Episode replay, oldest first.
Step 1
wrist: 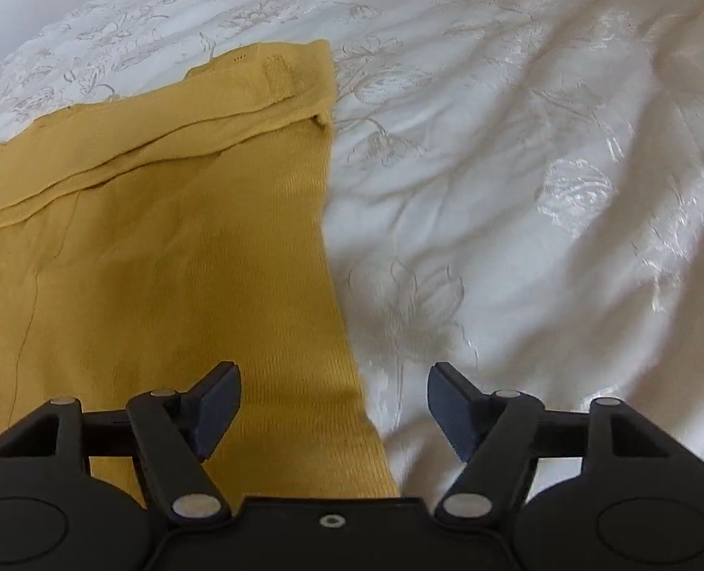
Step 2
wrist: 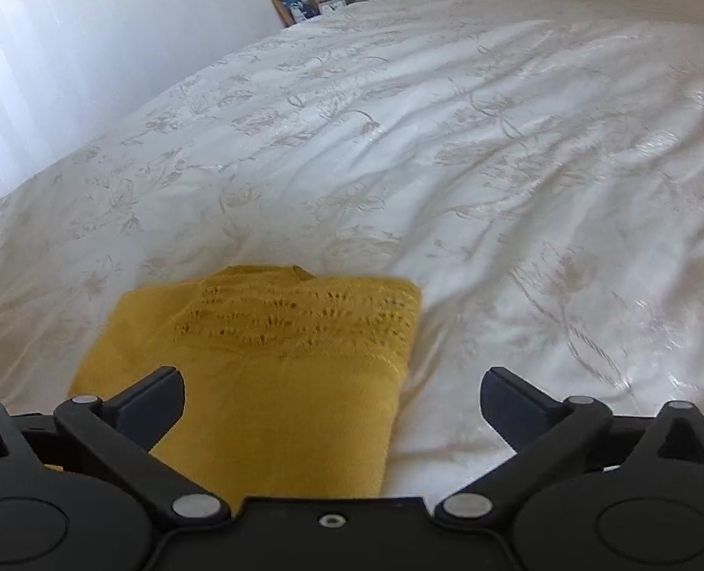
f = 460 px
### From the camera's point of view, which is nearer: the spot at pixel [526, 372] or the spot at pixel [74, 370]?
spot at pixel [526, 372]

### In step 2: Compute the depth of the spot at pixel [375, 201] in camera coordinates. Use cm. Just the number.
38.9

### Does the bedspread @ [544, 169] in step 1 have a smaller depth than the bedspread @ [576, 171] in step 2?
yes

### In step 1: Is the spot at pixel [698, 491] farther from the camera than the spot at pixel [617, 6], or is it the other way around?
spot at pixel [617, 6]

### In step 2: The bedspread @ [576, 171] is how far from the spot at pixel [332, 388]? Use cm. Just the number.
27.2

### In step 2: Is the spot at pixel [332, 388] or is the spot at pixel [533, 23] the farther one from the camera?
spot at pixel [533, 23]

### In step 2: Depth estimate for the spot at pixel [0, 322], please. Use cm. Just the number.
39.7

